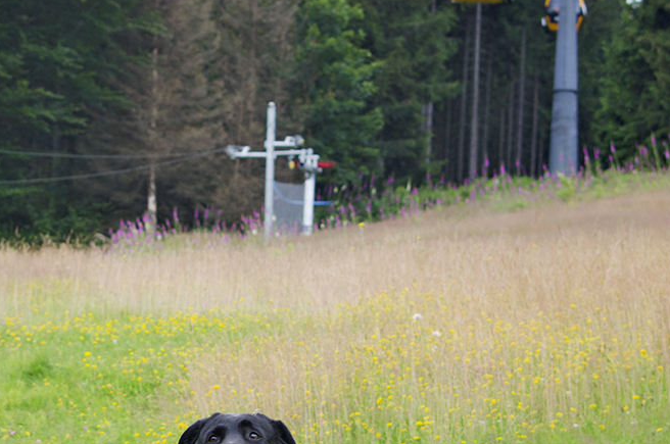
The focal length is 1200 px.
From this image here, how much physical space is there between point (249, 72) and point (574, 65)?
1505cm

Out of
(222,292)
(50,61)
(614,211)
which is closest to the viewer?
(222,292)

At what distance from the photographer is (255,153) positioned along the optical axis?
36925mm

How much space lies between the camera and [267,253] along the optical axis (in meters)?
21.6

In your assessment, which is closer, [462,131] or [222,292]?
[222,292]

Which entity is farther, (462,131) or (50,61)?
(462,131)

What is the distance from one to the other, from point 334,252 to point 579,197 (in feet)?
44.4

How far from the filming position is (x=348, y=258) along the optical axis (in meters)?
18.8

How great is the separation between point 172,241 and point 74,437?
1509 centimetres

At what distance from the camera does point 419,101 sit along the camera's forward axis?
58.1 meters

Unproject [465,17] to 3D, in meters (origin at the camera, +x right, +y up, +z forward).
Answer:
(6.83, 10.78, 65.56)

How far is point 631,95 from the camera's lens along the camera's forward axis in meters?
49.4

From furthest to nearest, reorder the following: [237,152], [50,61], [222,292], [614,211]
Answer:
[50,61] → [237,152] → [614,211] → [222,292]

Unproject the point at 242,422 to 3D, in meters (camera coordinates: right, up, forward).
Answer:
(-0.31, -0.68, 4.06)

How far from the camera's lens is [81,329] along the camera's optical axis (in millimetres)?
16582

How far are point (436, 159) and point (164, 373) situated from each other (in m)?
53.9

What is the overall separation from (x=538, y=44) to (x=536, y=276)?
5453 centimetres

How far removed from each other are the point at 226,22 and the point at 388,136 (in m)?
12.4

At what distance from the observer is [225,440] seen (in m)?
3.98

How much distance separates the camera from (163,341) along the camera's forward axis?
1564 cm

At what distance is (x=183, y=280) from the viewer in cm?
1885

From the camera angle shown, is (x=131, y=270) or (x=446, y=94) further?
(x=446, y=94)

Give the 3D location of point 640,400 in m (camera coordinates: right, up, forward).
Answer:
(2.87, -1.69, 11.51)
